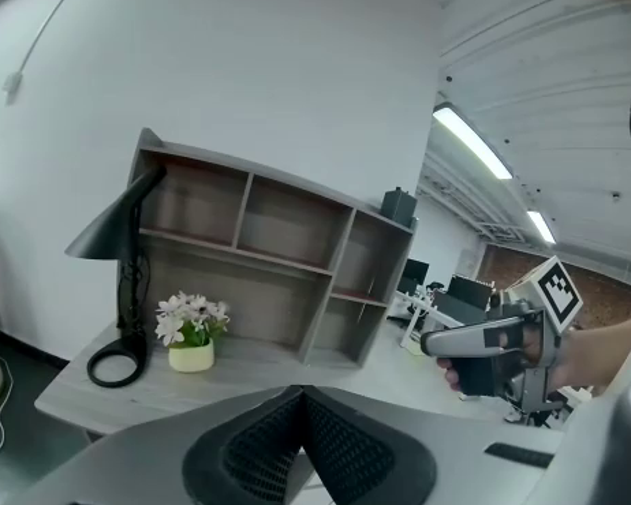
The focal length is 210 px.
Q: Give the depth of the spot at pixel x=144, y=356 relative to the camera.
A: Around 40.4 cm
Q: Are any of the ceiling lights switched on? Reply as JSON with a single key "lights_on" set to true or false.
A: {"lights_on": true}
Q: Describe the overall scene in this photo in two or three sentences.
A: A wooden desk with a shelf unit stands against a white wall, holding a black lamp and a pot of white flowers. On the right, a hand holds a gripper device with a black-and-white marker cube, and an office area with lit ceiling lights is behind it. The dark jaws of the camera's own gripper show at the bottom.
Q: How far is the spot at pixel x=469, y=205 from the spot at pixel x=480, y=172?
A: Around 116.9 cm
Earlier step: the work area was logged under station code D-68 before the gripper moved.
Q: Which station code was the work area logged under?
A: D-68
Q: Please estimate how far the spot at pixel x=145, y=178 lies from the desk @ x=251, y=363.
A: Around 59.7 cm
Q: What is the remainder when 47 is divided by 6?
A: The remainder is 5
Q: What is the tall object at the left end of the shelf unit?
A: It is a black desk lamp.
